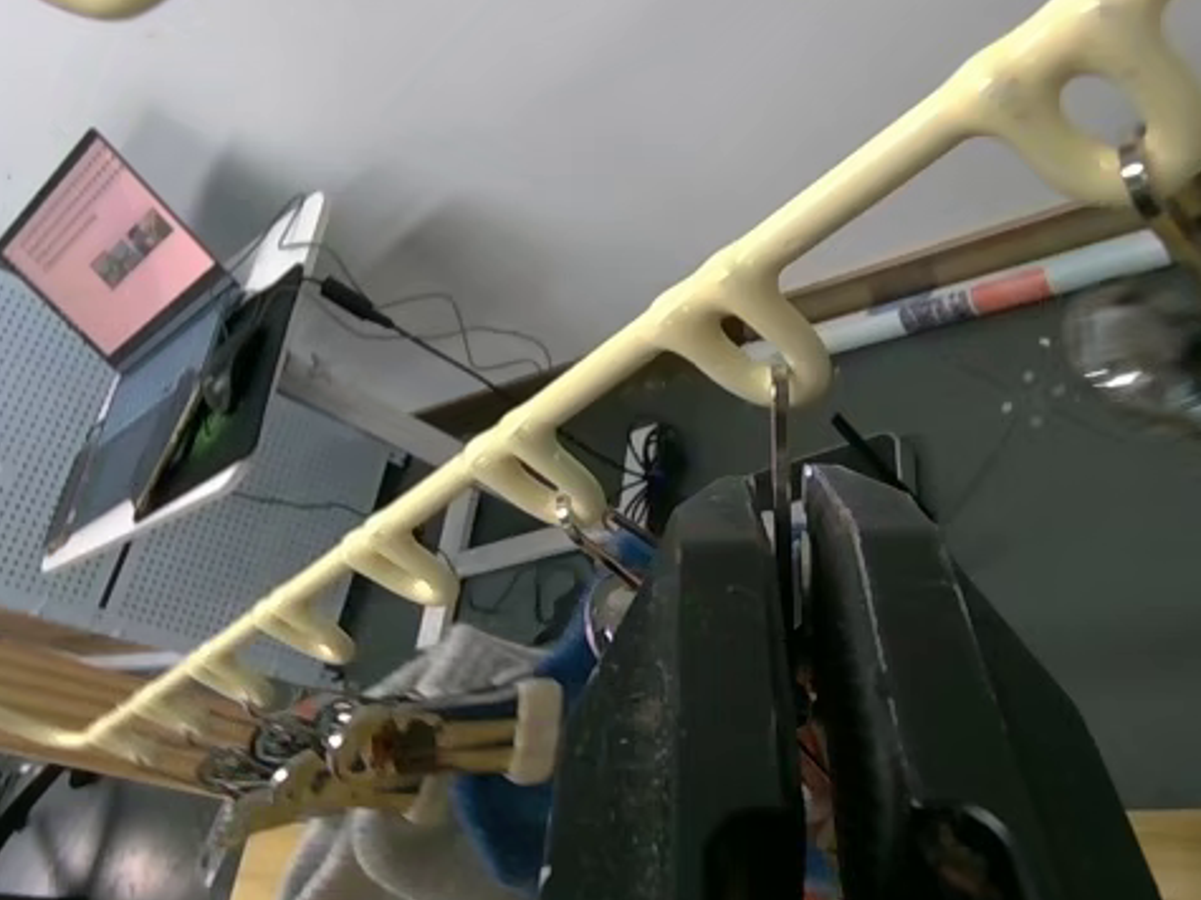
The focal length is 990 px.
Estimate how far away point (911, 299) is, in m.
1.285
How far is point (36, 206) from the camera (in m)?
1.236
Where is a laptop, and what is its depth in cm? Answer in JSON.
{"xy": [140, 324], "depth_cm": 130.2}
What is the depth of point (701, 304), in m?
0.111
